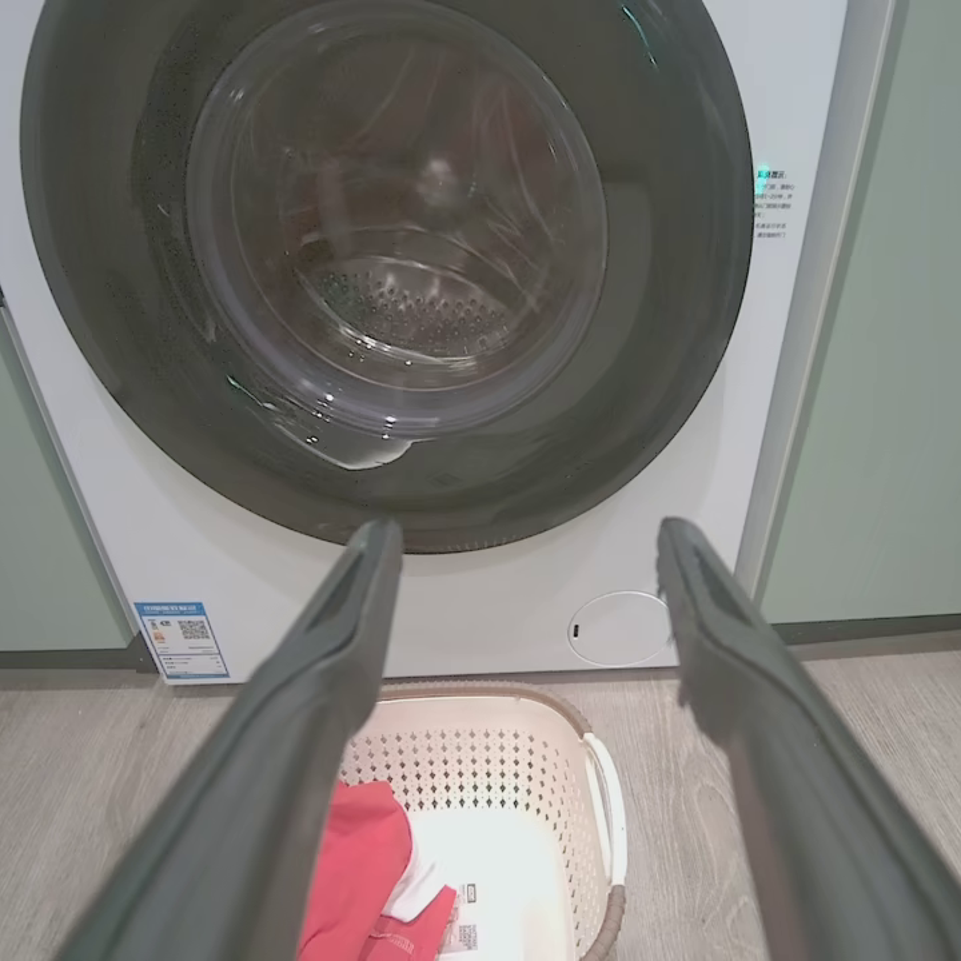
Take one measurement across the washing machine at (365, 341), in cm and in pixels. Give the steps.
Physical size: about 59.5 cm
Opposite edges: (16, 341), (781, 341)
Size in pixels = 781 - 16 = 765 px
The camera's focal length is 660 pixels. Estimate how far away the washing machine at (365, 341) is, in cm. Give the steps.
Depth = focal length * physical size / size in pixels = 660 * 59.5 / 765 = 51.3 cm
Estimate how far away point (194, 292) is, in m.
0.484
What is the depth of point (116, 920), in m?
0.050
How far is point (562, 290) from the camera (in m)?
0.509
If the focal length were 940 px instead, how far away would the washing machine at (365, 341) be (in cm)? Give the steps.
Depth = focal length * physical size / size in pixels = 940 * 59.5 / 765 = 73.1 cm
